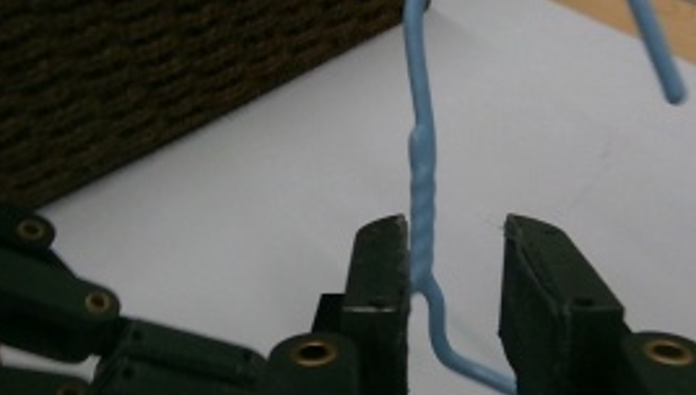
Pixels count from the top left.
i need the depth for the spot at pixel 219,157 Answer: 0.315 m.
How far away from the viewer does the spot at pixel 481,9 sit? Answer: 0.382 m.
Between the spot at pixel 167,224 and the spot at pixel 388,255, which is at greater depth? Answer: The spot at pixel 167,224.
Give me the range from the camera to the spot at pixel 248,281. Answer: 0.254 m.
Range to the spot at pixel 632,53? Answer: 0.327 m.
